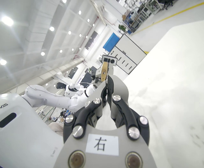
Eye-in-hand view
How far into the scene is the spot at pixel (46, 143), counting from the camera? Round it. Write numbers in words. Twenty-nine centimetres
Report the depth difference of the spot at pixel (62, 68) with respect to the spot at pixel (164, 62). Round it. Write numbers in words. Four hundred ninety-eight centimetres
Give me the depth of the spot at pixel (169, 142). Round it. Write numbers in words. Sixteen centimetres
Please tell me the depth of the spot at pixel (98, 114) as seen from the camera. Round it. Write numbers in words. Nine centimetres
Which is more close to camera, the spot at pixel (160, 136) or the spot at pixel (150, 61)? The spot at pixel (160, 136)
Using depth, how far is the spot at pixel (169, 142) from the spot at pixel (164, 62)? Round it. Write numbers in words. Thirty-two centimetres
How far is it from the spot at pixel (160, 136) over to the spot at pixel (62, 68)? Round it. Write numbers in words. Six hundred one centimetres
